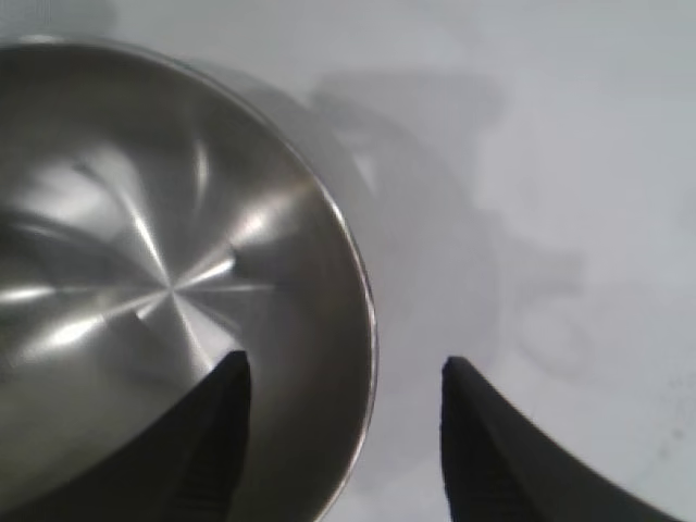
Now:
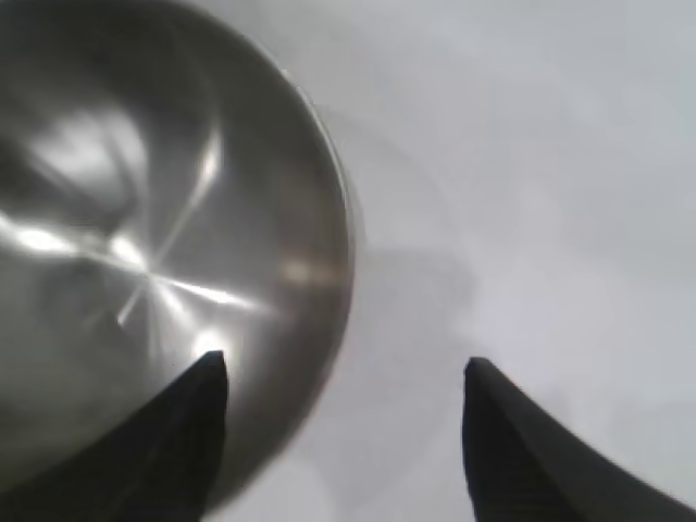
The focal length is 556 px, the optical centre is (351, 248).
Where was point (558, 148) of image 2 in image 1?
[433, 103]
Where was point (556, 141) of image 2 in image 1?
[430, 96]
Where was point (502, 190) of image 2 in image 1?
[382, 154]
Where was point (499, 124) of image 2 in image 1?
[372, 83]
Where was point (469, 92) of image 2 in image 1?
[338, 51]
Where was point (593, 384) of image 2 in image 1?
[475, 326]
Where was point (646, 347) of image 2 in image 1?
[522, 289]
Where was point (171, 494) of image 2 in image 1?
on the gripper
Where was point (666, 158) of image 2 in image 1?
[541, 101]
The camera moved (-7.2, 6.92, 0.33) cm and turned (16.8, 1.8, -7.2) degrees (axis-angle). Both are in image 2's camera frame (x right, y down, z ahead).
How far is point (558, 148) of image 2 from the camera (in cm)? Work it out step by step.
In image 1: (433, 103)
Lens distortion: small
With the camera's turn undone = (433, 103) rotated by (-16.8, -1.8, 7.2) degrees = (420, 279)
Shift in x = 420 − 558 = -138 px
Pixels from centre = 420 − 351 = 69 px
Depth = (focal length × move right − pixels from centre × move ahead) / shift = (556 × (-7.2) − 69 × 0.33) / (-138) = (-4003.2 − 22.77) / (-138) = -4025.97 / (-138) = 29.2 cm
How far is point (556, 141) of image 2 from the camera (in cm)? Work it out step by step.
In image 1: (430, 96)
Lens distortion: small
With the camera's turn undone = (430, 96) rotated by (-16.8, -1.8, 7.2) degrees = (418, 272)
Shift in x = 418 − 556 = -138 px
Pixels from centre = 418 − 351 = 67 px
Depth = (focal length × move right − pixels from centre × move ahead) / shift = (556 × (-7.2) − 67 × 0.33) / (-138) = (-4003.2 − 22.11) / (-138) = -4025.31 / (-138) = 29.2 cm
